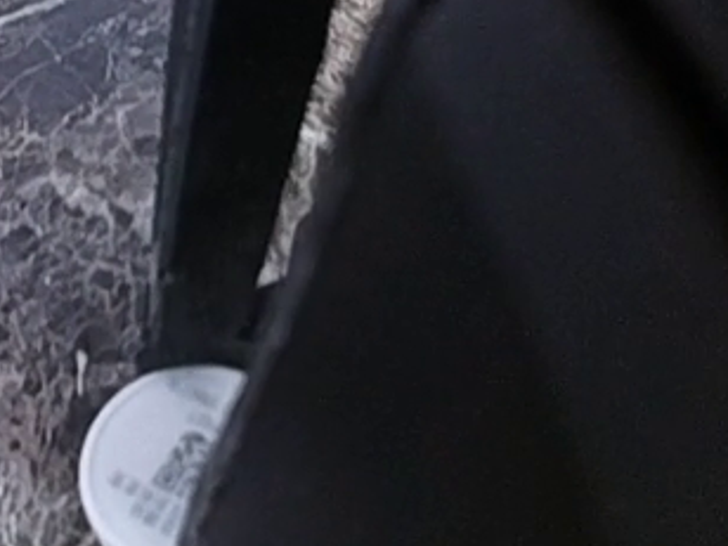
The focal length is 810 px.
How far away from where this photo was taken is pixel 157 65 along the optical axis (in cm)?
19.4

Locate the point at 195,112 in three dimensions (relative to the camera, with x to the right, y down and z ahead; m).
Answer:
(-0.013, -0.013, 0.063)

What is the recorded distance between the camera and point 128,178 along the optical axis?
171 mm

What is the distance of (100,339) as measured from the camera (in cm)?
14.7

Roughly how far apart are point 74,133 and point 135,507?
0.388 feet

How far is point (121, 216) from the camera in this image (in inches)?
6.48

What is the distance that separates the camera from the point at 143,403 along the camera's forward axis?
0.282ft

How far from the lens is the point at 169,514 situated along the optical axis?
0.079 m

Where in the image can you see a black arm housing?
(648, 256)

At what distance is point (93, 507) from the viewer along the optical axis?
7.9 centimetres

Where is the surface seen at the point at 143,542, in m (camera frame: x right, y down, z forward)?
(-0.022, 0.028, 0.077)

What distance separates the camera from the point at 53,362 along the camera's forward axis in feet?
0.467

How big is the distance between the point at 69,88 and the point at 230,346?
0.118 metres

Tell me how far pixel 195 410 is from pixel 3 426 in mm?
66
